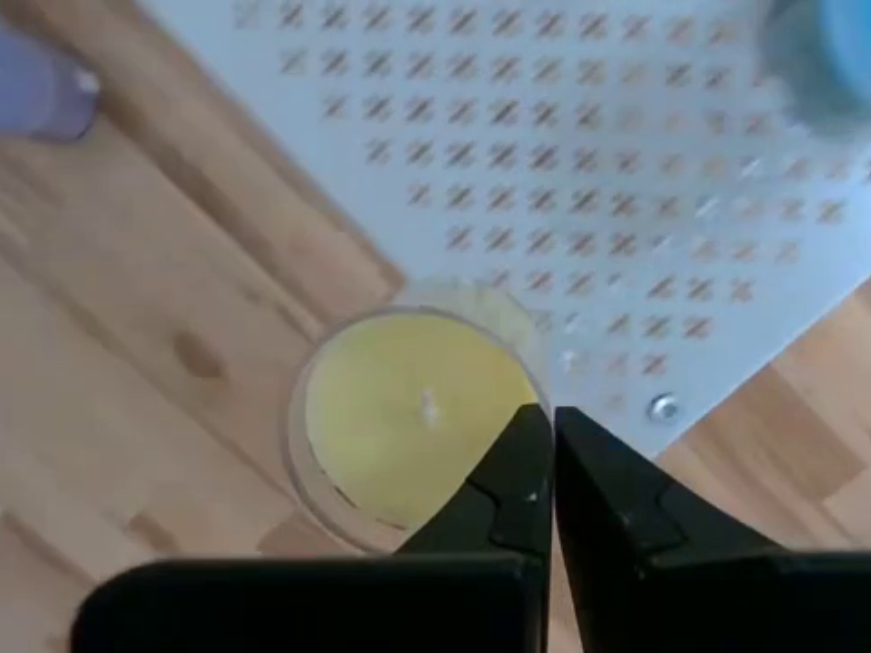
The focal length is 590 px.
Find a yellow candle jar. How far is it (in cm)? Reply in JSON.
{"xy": [416, 381], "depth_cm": 12.5}
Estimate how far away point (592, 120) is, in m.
0.157
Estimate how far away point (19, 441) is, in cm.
34.6
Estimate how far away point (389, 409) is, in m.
0.126
